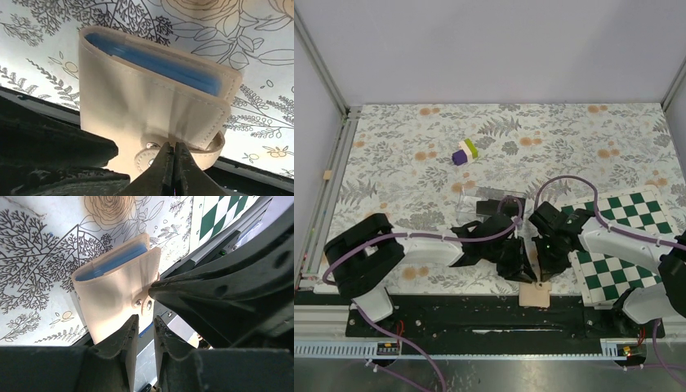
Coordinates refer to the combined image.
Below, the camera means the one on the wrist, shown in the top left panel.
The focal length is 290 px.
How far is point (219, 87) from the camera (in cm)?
13.5
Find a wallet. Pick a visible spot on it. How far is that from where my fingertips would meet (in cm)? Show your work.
Where the fingertips would meet: at (174, 149), depth ≈ 14.9 cm
Wallet: at (151, 94), depth ≈ 13.2 cm
Forward = object depth - fingertip depth = 13.2 - 14.9 = -1.7 cm
Right of the fingertips ≈ -1.1 cm
Down from the fingertips ≈ -2.7 cm
Total distance = sqrt(forward^2 + right^2 + down^2) = sqrt((-1.7)^2 + (-1.1)^2 + (-2.7)^2) = 3.4 cm
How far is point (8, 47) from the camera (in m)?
0.163
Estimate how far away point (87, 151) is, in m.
0.132
